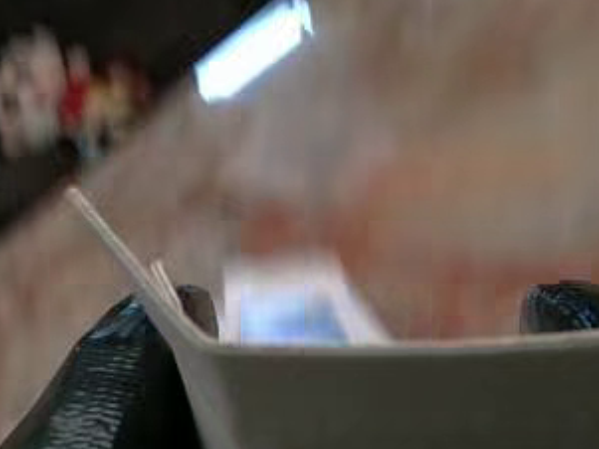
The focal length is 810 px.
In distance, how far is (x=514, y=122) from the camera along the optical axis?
0.390 m

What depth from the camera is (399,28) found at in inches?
23.01

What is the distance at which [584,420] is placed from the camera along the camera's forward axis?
6.2cm

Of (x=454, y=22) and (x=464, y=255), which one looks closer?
(x=464, y=255)

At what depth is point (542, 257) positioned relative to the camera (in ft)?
1.000

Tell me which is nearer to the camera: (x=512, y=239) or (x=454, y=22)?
(x=512, y=239)

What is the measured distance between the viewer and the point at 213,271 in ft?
1.541

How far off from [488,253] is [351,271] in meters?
0.076

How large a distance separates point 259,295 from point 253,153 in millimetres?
180

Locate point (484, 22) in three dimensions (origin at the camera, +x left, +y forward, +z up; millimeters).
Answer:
(-114, 499, 124)

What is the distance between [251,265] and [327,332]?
0.106 m

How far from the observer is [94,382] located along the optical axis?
0.066 metres

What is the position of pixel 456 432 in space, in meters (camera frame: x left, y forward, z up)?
(-0.012, 0.060, -0.016)

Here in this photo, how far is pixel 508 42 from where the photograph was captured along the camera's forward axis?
0.459 m

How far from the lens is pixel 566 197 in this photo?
322 mm

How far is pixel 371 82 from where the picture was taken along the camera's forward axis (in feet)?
1.768

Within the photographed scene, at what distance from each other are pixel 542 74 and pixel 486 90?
0.033 meters

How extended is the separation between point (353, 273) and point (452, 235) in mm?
53

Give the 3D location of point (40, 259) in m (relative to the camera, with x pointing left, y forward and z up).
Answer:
(0.223, 0.701, -0.030)

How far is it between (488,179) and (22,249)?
1.716ft
